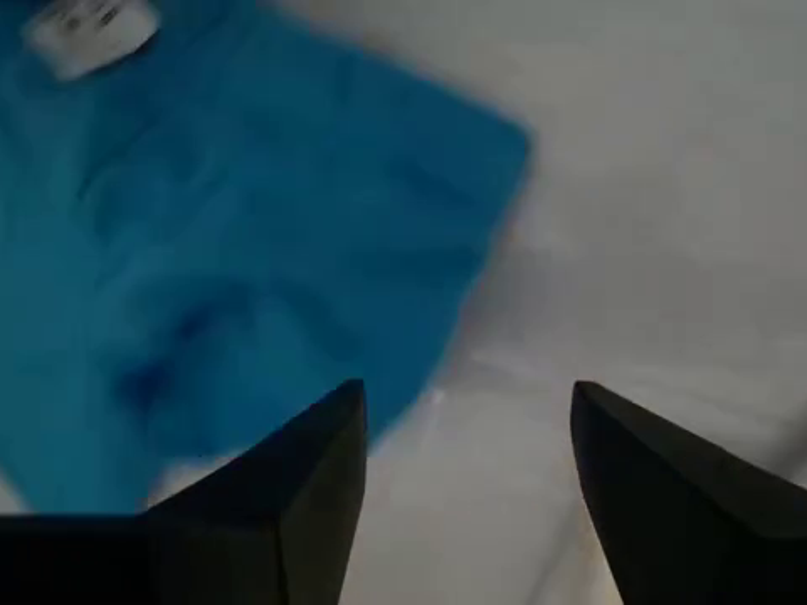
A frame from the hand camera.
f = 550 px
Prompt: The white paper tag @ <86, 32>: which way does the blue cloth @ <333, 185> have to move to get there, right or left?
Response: left

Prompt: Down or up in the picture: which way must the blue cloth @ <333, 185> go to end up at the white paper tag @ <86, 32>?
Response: up

